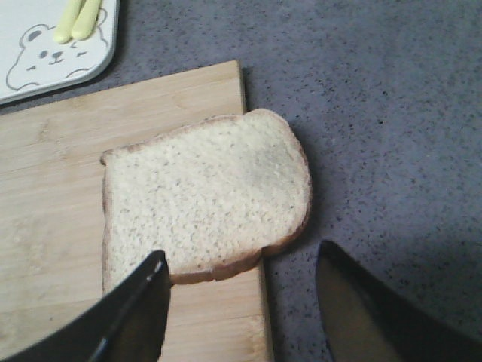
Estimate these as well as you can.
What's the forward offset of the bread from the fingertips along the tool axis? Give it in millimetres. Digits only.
118
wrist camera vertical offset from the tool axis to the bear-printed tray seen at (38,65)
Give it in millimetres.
up: 38
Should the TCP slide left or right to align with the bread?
left
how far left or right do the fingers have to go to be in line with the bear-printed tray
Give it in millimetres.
left: 212
